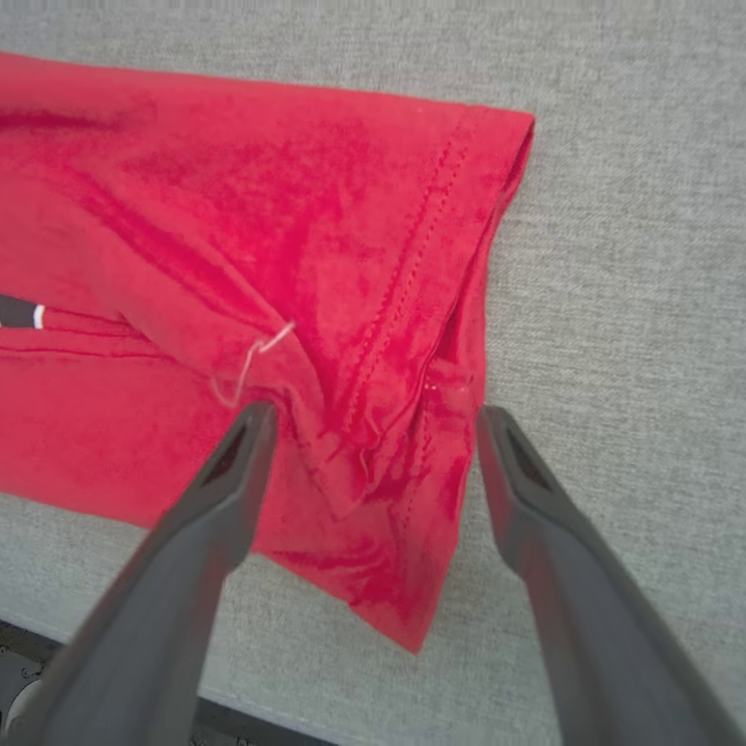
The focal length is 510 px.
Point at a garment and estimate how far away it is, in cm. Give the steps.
Pixel: (18, 236)
Endpoints: (36, 499), (115, 69)
Apparent size = sqrt((115 - 36)**2 + (499 - 69)**2) = 437 px
True size ~ 13.8 cm
Depth = focal length * true size / apparent size = 510 * 13.8 / 437 = 16.1 cm
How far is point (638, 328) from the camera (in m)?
0.129
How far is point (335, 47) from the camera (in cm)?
15.3
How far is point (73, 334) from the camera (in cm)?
16.2
